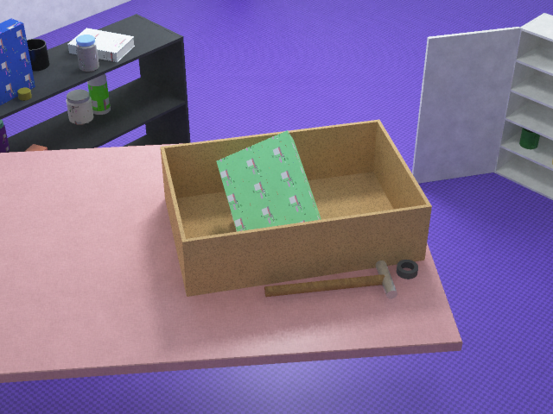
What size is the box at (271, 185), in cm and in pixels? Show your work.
True span ≈ 20.4 cm
Endpoints: (228, 201), (305, 174)
Apparent span = √((305 − 228)² + (201 − 174)²) = 82 px
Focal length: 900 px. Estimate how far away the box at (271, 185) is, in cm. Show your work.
Depth = focal length × true span / apparent span = 900 × 20.4 / 82 = 223.9 cm
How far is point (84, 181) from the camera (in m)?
2.524
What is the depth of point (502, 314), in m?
3.203
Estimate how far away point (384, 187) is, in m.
2.471
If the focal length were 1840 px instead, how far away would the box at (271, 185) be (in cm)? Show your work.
Depth = focal length × true span / apparent span = 1840 × 20.4 / 82 = 457.8 cm
